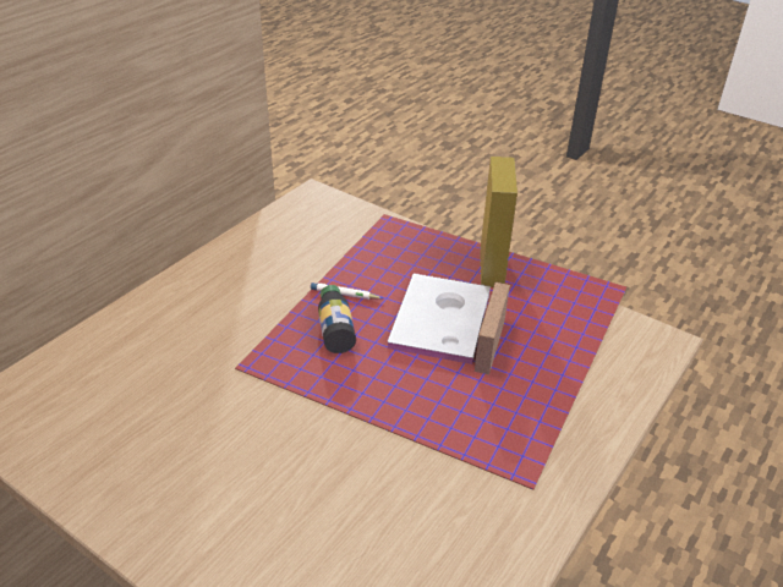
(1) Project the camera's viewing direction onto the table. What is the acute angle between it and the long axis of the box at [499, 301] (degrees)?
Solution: 15°.
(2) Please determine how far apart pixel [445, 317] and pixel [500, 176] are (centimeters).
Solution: 21 cm.
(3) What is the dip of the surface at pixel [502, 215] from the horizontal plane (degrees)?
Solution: 90°.
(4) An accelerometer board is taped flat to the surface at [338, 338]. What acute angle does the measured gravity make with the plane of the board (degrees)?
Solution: 0°.
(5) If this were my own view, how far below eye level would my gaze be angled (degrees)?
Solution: 39°.
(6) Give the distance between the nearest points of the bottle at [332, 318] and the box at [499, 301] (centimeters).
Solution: 16 cm.
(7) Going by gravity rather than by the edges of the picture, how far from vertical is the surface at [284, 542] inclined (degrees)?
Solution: 90°.
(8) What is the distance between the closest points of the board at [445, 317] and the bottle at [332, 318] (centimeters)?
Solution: 4 cm.
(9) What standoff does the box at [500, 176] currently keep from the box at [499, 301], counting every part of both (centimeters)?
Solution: 7 cm.
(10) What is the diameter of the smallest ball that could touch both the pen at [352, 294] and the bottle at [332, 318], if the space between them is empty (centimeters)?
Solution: 2 cm.
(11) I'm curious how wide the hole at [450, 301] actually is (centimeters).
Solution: 4 cm.
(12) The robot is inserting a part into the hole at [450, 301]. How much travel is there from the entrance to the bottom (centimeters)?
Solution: 1 cm.
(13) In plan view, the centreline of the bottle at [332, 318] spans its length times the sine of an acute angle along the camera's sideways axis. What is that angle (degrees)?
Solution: 12°.
